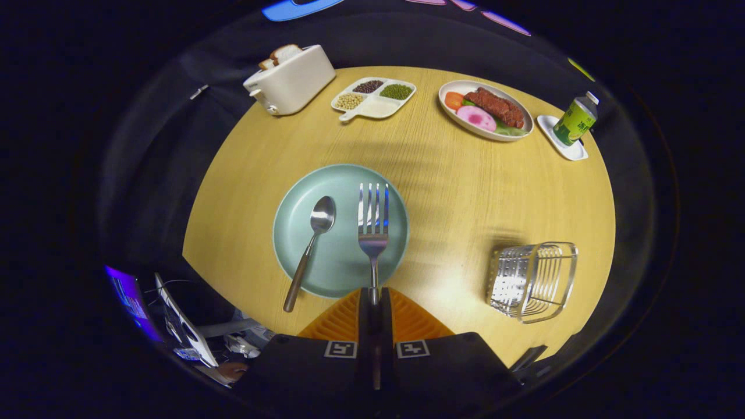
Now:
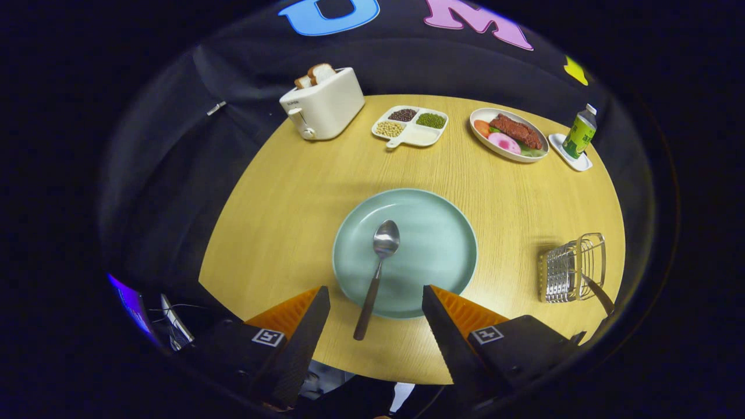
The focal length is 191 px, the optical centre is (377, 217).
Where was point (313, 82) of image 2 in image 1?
[275, 64]
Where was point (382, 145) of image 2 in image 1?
[337, 118]
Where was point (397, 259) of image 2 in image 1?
[332, 237]
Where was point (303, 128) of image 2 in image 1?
[267, 106]
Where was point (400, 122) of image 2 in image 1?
[362, 94]
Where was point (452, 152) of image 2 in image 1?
[411, 124]
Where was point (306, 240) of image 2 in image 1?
[259, 215]
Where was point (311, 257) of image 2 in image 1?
[262, 231]
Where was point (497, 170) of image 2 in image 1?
[461, 147]
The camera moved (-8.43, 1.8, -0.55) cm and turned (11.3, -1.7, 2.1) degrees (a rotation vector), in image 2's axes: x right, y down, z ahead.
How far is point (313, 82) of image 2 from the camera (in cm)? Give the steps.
Match in image 1: (275, 64)
Lens distortion: too large to triangulate
Depth by eye ≈ 31.5 cm
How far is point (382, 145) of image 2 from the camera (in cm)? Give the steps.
Match in image 1: (337, 118)
Lens distortion: too large to triangulate
Depth by eye ≈ 38.2 cm
